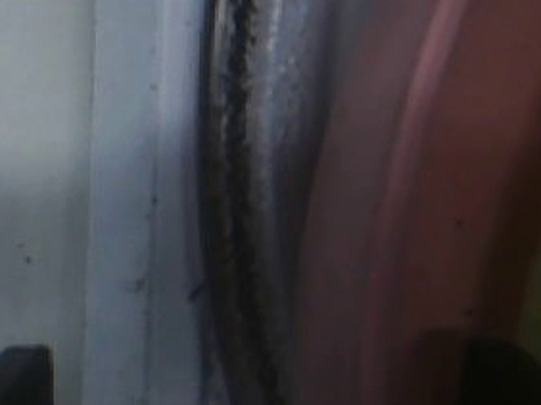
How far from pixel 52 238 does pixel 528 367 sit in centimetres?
9.3

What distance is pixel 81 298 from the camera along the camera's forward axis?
0.579 ft

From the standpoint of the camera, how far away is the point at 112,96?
0.142m

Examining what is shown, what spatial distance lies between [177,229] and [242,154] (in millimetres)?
14

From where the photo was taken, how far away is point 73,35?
6.65 inches

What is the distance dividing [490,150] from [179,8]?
0.052 meters

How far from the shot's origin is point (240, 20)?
128 mm

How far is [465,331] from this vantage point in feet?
0.466

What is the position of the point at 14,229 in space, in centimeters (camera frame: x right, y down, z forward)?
(-4.5, 0.5, 16.9)

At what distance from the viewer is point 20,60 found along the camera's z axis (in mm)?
166

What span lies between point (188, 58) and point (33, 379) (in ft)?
0.157

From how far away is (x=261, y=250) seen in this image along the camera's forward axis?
13.4 centimetres

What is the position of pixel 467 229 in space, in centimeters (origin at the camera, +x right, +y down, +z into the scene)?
(3.0, 0.4, 14.5)

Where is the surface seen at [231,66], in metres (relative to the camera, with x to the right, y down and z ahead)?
(-0.005, -0.019, 0.129)

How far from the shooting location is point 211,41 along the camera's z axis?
129mm

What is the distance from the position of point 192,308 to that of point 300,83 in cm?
3.5

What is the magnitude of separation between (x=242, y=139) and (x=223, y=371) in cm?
3.5

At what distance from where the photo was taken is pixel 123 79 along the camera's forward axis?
0.455 feet
